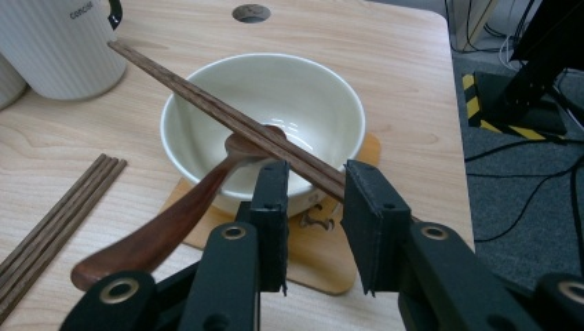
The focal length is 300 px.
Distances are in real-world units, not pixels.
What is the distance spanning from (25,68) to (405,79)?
1.135 feet

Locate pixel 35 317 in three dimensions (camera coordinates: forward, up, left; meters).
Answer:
(0.171, -0.088, 0.147)

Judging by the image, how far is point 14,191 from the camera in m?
0.219

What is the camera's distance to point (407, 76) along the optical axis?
317mm

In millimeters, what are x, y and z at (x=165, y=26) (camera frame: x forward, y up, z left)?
(359, 167, 151)

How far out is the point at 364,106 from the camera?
286 mm

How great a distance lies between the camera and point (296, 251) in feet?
0.645

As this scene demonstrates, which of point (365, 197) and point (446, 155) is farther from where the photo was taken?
point (446, 155)

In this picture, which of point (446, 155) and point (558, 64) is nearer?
point (446, 155)

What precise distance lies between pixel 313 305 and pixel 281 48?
270 millimetres

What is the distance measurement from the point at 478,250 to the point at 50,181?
966 mm

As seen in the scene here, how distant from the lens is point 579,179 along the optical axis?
987 mm

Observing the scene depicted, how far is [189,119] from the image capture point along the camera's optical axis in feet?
0.644

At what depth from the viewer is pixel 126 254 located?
70 mm

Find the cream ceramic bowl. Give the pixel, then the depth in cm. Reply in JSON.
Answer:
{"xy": [324, 104], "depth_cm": 21.6}

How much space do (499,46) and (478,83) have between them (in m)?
0.386

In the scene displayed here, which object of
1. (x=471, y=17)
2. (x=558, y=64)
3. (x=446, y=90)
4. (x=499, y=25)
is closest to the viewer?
(x=446, y=90)

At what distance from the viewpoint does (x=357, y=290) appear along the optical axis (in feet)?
0.609
